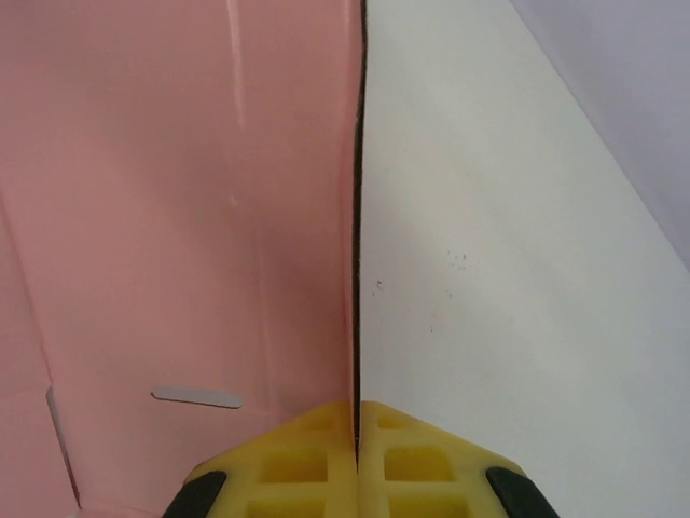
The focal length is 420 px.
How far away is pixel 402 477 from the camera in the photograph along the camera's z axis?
73 mm

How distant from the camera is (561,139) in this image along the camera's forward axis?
37.2 centimetres

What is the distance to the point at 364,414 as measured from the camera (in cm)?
8.3

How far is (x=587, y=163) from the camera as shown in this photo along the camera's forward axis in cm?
38.8

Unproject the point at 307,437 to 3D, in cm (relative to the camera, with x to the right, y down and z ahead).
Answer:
(-0.7, 3.2, 7.5)

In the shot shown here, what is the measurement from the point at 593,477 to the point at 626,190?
0.913ft

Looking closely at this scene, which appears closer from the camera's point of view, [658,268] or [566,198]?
[566,198]

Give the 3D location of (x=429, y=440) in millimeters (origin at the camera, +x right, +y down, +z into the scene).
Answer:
(14, 32, 72)

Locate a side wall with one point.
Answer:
(323, 216)

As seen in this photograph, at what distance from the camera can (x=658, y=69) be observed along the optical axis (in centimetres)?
37.8

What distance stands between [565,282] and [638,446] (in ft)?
0.47

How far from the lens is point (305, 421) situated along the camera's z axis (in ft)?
0.27

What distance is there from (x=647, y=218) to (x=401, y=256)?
13.34 inches

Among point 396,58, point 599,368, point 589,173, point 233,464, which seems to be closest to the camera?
point 233,464

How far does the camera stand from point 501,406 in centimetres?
25.9

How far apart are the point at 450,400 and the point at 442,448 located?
0.18 m

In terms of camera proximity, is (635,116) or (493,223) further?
(635,116)

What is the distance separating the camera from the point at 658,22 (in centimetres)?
35.9
